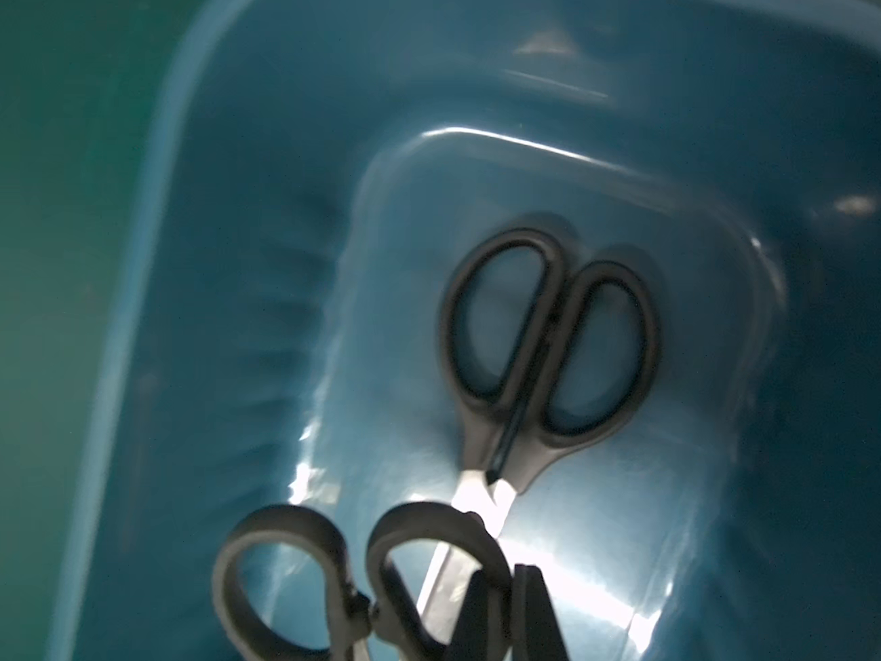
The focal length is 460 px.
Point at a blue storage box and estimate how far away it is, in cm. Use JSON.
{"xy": [405, 98], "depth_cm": 12.9}
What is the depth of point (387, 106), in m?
0.13
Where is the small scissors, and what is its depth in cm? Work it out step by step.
Position in the image: (514, 443)
Opposite edges: (451, 283), (592, 444)
Size in the image = sqrt((592 - 451)^2 + (444 - 283)^2) = 214 px
True size: about 6.4 cm
Depth = focal length * true size / size in the image = 460 * 6.4 / 214 = 13.8 cm
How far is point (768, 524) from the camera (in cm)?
12.9
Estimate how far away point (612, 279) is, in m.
0.13
